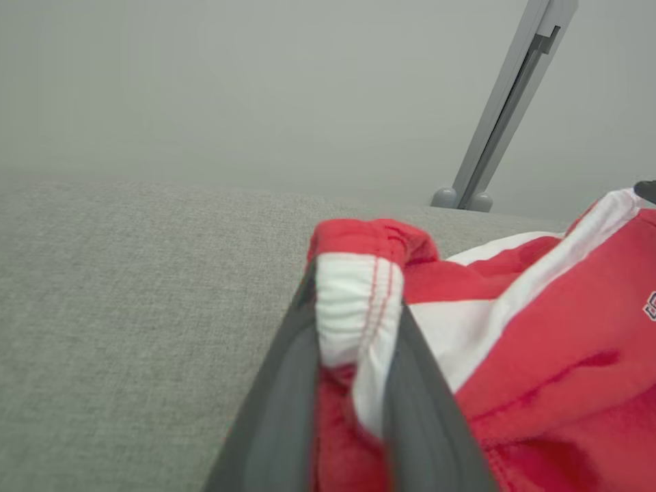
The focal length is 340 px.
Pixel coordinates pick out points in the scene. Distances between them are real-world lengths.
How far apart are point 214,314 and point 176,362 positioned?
26 millimetres

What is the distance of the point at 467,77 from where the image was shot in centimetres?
45.4

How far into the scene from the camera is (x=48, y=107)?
0.49 metres

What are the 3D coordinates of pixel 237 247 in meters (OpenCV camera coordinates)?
(-0.051, 0.001, 0.196)

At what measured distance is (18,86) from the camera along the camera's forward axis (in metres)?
0.47

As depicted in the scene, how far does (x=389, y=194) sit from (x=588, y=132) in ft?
1.12

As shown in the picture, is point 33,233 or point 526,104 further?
point 526,104

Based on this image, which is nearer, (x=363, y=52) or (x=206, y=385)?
(x=206, y=385)

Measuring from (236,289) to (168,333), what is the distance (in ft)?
0.12

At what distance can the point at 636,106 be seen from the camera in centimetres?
47.0

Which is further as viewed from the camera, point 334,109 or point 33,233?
point 334,109

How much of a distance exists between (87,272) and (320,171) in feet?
1.38

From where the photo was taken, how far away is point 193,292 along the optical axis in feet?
0.54

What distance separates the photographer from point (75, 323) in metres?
0.15

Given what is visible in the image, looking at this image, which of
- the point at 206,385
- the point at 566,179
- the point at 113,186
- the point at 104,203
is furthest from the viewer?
the point at 566,179

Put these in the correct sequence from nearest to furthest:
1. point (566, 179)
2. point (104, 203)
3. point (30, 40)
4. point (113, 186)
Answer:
1. point (104, 203)
2. point (113, 186)
3. point (30, 40)
4. point (566, 179)

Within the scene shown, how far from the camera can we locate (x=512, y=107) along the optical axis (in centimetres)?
48.5

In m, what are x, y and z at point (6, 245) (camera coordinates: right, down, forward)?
(-0.165, 0.000, 0.179)

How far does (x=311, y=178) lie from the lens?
56.0cm

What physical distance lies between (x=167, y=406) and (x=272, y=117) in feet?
1.48

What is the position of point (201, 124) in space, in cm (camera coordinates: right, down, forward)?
(-18.7, -18.2, 50.6)

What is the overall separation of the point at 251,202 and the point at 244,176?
334mm

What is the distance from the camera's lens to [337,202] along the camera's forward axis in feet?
0.85
